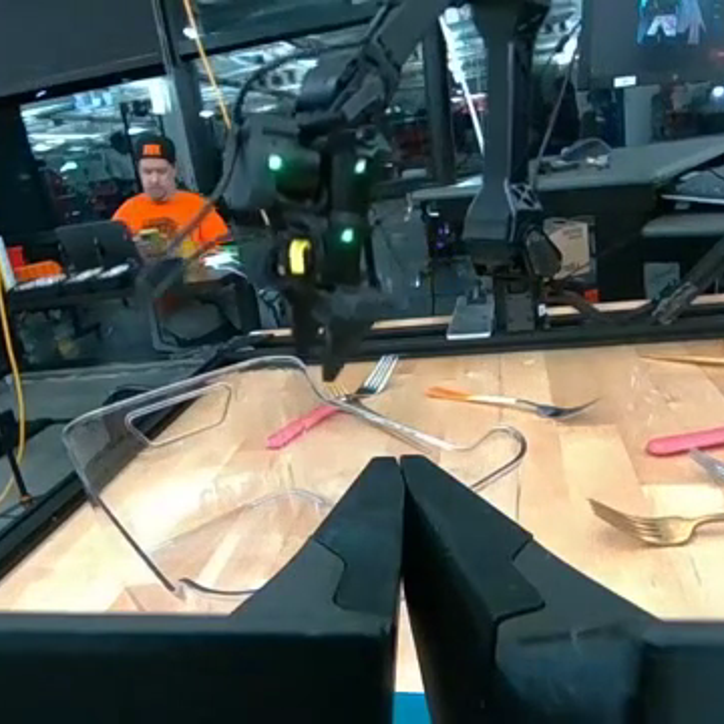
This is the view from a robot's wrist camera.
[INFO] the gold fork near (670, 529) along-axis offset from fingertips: 9.2 in
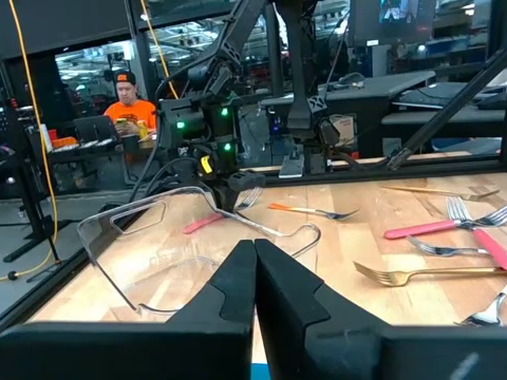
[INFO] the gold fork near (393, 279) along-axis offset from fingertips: 9.2 in
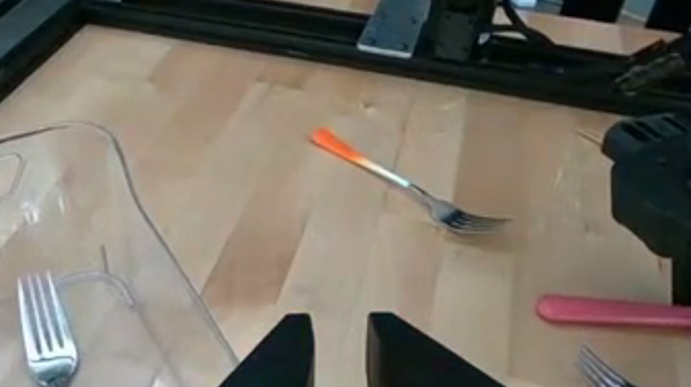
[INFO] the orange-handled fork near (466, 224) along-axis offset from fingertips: 13.3 in
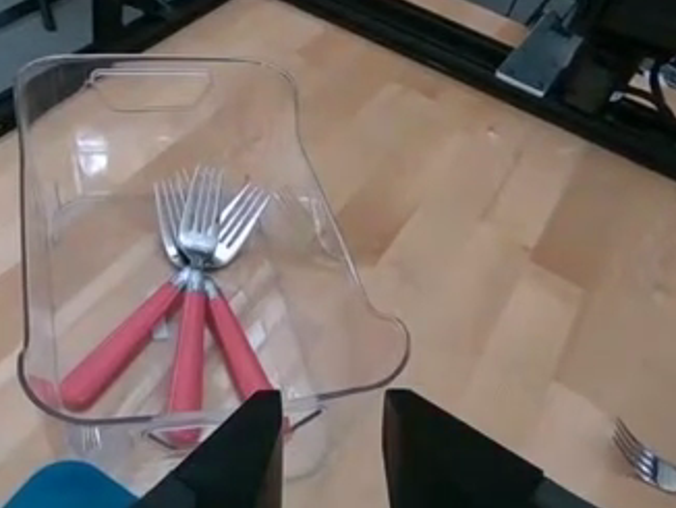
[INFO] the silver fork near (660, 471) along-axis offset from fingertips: 9.8 in
